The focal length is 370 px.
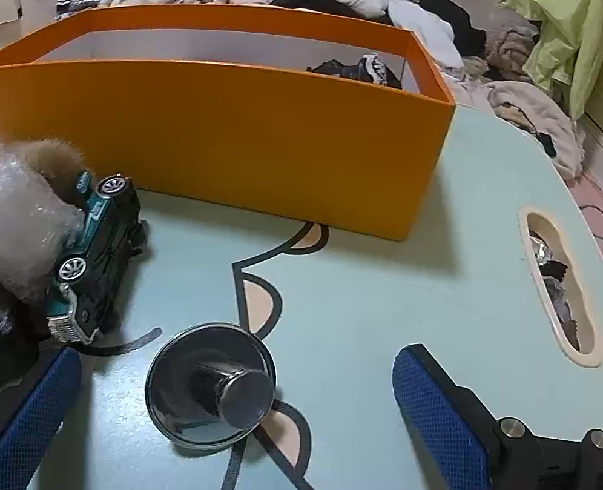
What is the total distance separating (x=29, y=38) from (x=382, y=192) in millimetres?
221

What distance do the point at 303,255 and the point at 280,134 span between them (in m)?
0.050

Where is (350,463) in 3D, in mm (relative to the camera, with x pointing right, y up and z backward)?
(17, -64, -96)

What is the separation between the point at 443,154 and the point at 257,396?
0.202 metres

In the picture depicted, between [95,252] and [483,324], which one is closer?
[95,252]

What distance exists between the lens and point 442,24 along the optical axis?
85.2 cm

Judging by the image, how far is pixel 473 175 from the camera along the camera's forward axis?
21.6 cm

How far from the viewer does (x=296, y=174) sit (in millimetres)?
139

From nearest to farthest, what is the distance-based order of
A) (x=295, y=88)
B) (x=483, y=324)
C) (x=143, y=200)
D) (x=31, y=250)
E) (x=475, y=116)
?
(x=31, y=250) → (x=295, y=88) → (x=483, y=324) → (x=143, y=200) → (x=475, y=116)

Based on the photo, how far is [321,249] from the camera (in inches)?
6.10

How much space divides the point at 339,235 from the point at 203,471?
0.356 feet

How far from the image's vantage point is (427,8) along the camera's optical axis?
2.876 ft

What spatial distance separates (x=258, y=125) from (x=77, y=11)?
149.4cm

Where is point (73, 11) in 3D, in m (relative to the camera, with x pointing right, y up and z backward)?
(-0.829, 0.913, -1.024)

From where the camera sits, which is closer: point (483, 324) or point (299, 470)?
point (299, 470)

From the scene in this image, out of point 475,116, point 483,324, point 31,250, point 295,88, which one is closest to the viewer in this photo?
point 31,250

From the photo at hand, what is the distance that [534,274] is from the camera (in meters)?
0.162

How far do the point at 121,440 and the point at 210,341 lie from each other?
43 millimetres

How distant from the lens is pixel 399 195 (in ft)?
0.458

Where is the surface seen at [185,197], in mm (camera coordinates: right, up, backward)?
(-53, 22, -165)

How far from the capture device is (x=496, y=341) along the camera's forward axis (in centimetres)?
13.3

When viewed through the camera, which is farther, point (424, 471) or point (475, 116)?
point (475, 116)

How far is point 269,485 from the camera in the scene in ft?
0.291
